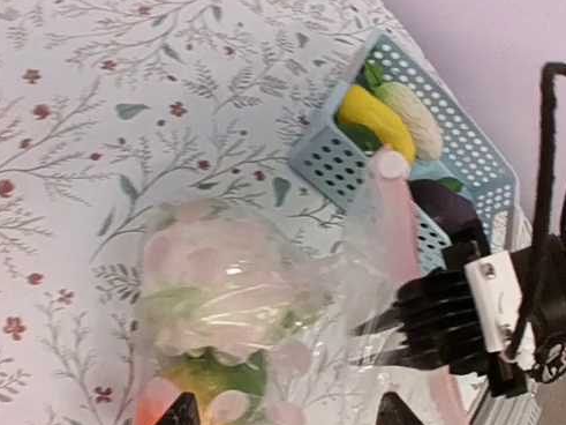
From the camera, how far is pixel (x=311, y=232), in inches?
Around 15 in.

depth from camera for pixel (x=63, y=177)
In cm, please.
Close to 28 cm.

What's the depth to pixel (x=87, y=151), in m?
Estimated at 0.29 m.

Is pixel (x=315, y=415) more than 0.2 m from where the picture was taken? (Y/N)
Y

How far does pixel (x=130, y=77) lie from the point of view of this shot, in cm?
Around 34 cm.

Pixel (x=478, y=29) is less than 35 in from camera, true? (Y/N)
Y

